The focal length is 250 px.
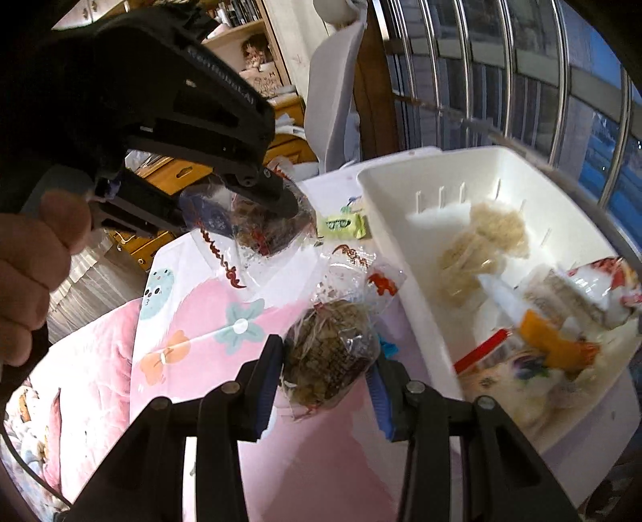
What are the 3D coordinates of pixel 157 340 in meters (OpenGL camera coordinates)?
(-0.255, -0.099, -0.310)

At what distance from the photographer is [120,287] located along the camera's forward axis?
1.083m

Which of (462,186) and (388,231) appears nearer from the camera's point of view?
(388,231)

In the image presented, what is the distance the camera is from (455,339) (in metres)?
0.212

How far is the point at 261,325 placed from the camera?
11.12 inches

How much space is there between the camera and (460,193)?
31.0cm

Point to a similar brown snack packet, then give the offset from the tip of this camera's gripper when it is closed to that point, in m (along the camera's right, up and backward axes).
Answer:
(329, 349), offset (0.002, 0.005, 0.025)

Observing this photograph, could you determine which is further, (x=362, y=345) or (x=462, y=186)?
(x=462, y=186)

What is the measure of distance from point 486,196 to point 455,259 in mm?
181

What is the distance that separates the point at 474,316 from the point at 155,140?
0.286 metres

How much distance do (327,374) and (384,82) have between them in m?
0.857

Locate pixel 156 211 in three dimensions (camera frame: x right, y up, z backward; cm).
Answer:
(-9.7, 3.8, -11.6)

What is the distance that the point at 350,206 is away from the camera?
1.235ft

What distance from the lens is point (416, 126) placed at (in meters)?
0.627

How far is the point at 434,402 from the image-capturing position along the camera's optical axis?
0.226ft

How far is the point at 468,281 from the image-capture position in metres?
0.219

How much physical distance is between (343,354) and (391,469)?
15.2 centimetres

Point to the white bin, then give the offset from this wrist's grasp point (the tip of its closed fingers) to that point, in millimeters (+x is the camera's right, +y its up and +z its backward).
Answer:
(385, 225), offset (57, 83, -85)

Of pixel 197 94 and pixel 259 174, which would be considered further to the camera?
pixel 259 174
